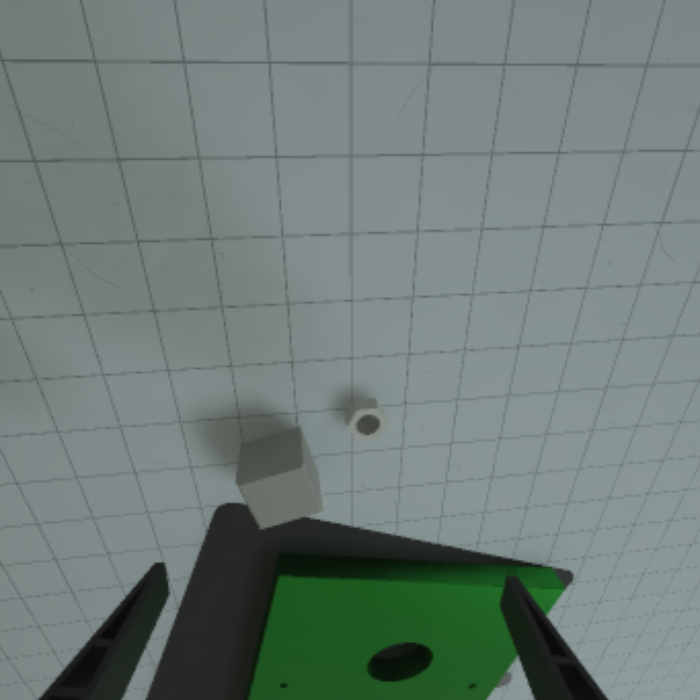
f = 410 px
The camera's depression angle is 65°.
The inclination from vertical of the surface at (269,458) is 0°.
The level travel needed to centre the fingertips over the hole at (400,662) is 166 mm.
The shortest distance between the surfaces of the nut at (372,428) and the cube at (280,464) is 19 mm.
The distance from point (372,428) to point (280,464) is 45 mm.
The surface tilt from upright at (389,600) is 90°.
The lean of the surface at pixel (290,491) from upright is 90°.
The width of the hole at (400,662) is 42 mm.
